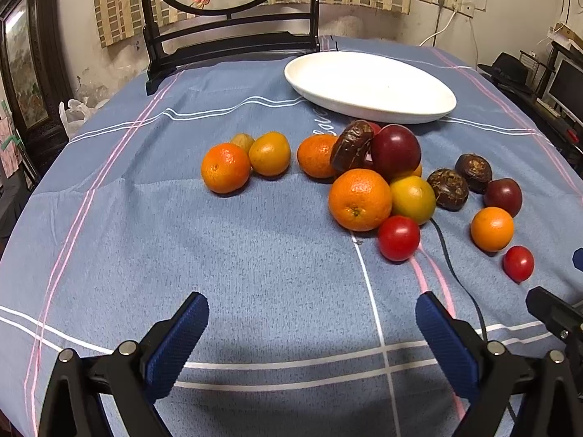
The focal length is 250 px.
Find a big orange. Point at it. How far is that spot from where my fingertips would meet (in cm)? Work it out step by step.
Where the fingertips would meet: pixel (311, 290), depth ≈ 13.1 cm
Big orange: pixel (359, 196), depth ≈ 16.4 cm
Forward = object depth - fingertip depth = 16.4 - 13.1 = 3.3 cm
Right of the fingertips ≈ 3.2 cm
Down from the fingertips ≈ -5.3 cm
Straight-line distance = √(forward² + right² + down²) = √(3.3² + 3.2² + (-5.3)²) = 7.0 cm
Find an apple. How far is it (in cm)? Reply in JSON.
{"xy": [394, 147], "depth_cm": 16.7}
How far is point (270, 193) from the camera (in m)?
0.213
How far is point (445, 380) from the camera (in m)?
0.116
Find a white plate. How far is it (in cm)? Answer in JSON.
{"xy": [362, 85], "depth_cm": 35.3}
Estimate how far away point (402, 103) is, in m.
0.324
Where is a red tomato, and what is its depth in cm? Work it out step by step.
Position in the image: (398, 234)
Opposite edges: (398, 215), (398, 261)
Span in the image = 261 - 215 = 46 px
Actual span ≈ 3.1 cm
Distance = focal length · actual span / span in the image = 250 · 3.1 / 46 = 16.8 cm
